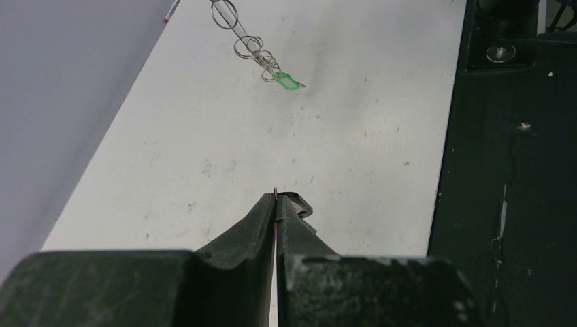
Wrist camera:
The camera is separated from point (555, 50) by 34.0 centimetres.
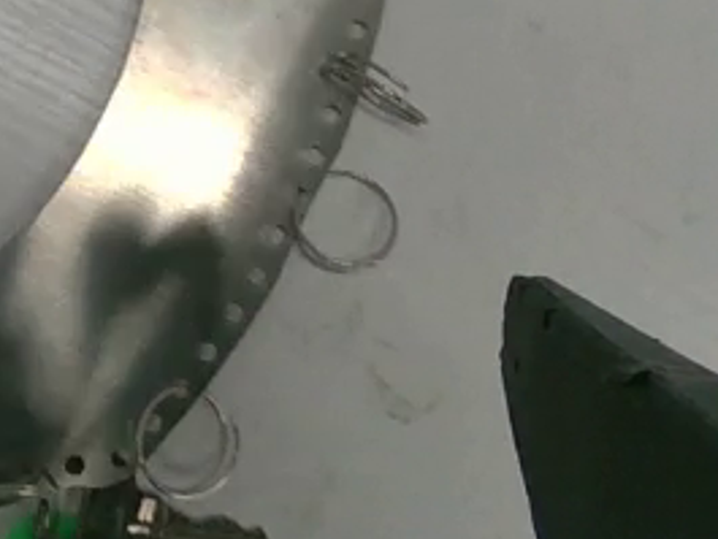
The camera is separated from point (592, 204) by 27.9 centimetres.
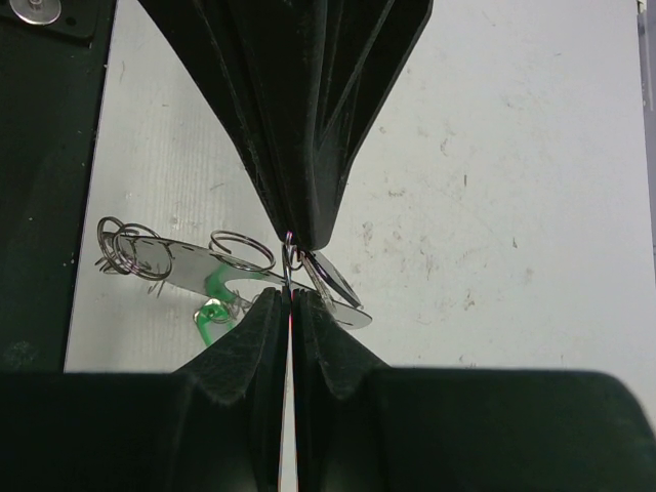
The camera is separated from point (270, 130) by 10.2 centimetres.
